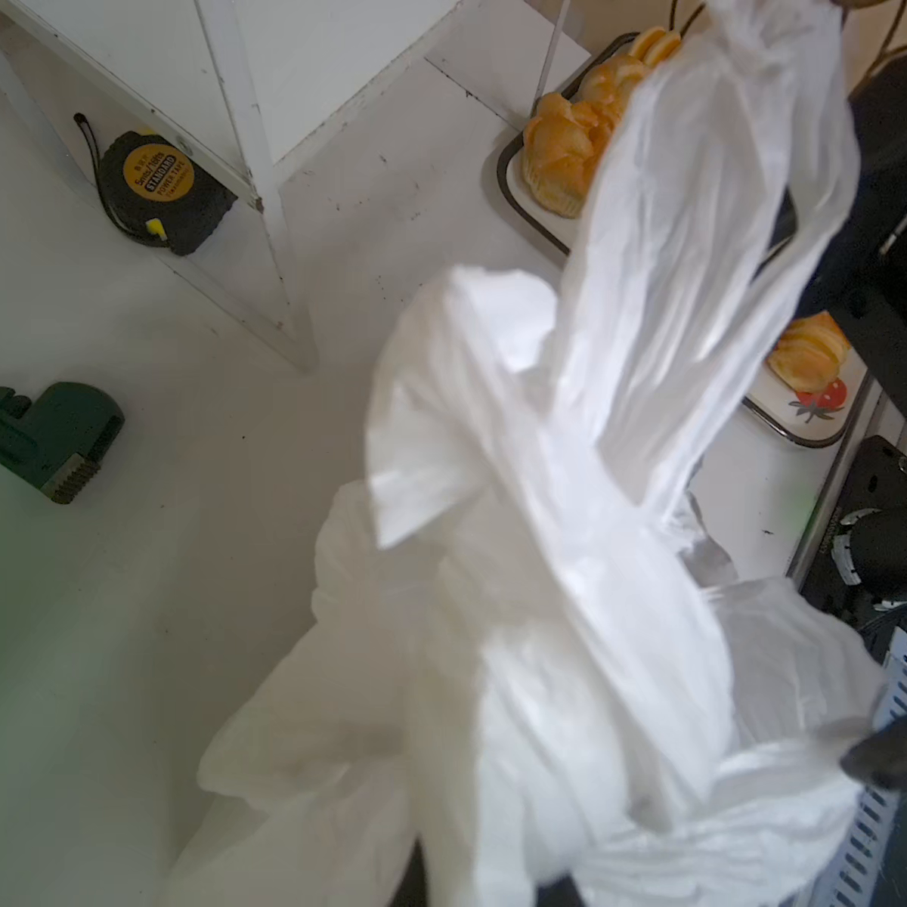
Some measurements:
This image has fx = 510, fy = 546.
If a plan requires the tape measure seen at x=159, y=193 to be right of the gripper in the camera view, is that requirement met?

no

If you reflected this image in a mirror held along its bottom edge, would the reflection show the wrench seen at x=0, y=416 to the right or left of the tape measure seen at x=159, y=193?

left

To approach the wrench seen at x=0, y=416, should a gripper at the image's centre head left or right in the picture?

left

